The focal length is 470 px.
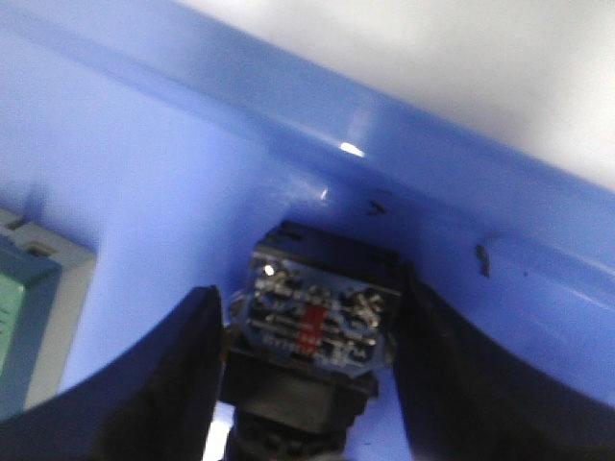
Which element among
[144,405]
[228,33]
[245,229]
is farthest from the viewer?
[245,229]

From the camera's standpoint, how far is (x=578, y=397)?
0.071 metres

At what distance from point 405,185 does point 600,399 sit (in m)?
0.083

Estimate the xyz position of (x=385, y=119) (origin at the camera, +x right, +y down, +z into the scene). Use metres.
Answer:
(0.015, -0.017, 0.091)

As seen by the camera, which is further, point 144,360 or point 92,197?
point 92,197

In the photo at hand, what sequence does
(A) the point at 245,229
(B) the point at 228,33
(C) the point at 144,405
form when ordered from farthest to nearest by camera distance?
(A) the point at 245,229 → (B) the point at 228,33 → (C) the point at 144,405

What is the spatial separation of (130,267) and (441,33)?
0.349ft

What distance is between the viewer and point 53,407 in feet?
0.224

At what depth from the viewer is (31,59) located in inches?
5.20

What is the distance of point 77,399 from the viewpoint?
7.0cm

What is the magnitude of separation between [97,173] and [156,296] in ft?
0.129

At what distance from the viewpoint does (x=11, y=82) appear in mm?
135

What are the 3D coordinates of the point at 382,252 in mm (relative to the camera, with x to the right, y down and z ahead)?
(19, 11, 120)

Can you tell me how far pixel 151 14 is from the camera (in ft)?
0.314

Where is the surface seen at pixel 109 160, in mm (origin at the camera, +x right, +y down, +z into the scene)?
(-56, -14, 134)

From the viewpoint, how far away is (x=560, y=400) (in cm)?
7.0

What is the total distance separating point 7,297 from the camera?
11.5 centimetres

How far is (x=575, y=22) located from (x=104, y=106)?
0.121 meters

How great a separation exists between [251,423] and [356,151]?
69mm

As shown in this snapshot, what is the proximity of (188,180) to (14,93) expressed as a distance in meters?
0.057

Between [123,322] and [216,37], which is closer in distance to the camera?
[216,37]

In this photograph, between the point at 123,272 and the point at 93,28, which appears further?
the point at 123,272

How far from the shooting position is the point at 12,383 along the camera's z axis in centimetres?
12.6
